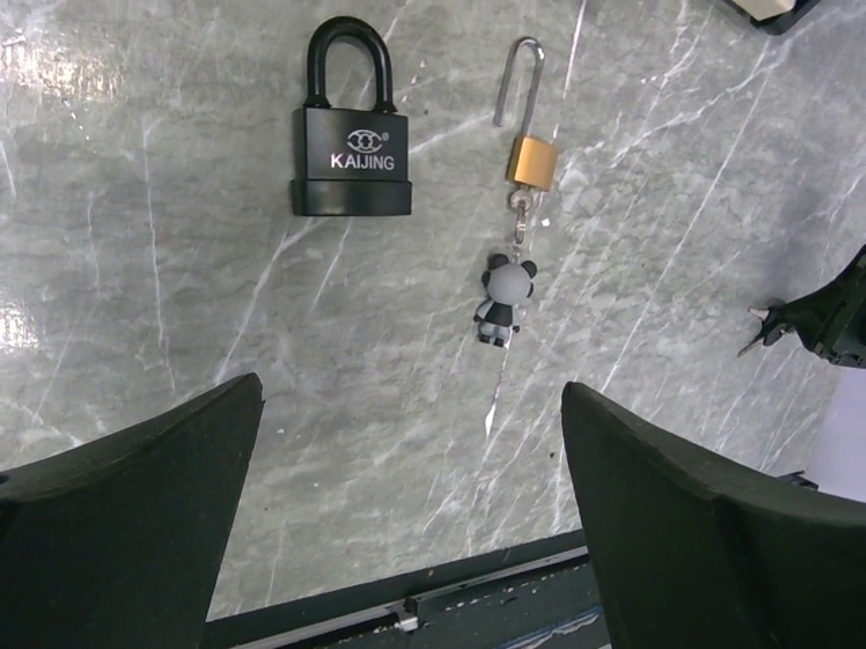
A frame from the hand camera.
**If this photo were flipped left to right, would the shackle at <344, 26> appear to the left or right of the small padlock at <533, 156>?**
right

**Tap the small padlock at <533, 156> on its right side, camera view. Does the small padlock at <533, 156> end up closer or farther, relative to the shackle at <344, 26>?**
closer

**After a quarter turn clockwise of the image, which of the small padlock at <533, 156> or the shackle at <344, 26> lies closer to the left edge?**
the small padlock

